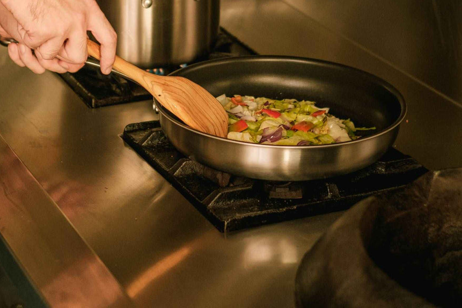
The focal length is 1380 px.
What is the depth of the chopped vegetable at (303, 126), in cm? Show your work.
Edge pixels: (293, 125), (312, 128)
Actual size ≈ 2.5 cm
Size in the image = sqrt((312 - 293)^2 + (128 - 125)^2) = 19 px
Depth = focal length * actual size / size in the image = 1380 * 2.5 / 19 = 181.6 cm
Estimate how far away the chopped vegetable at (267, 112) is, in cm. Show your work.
Edge pixels: (259, 110), (280, 115)
Actual size ≈ 2.7 cm
Size in the image = sqrt((280 - 259)^2 + (115 - 110)^2) = 22 px
Depth = focal length * actual size / size in the image = 1380 * 2.7 / 22 = 169.4 cm
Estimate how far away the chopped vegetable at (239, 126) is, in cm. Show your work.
Edge pixels: (229, 131), (246, 122)
Actual size ≈ 2.4 cm
Size in the image = sqrt((246 - 229)^2 + (131 - 122)^2) = 19 px
Depth = focal length * actual size / size in the image = 1380 * 2.4 / 19 = 174.3 cm
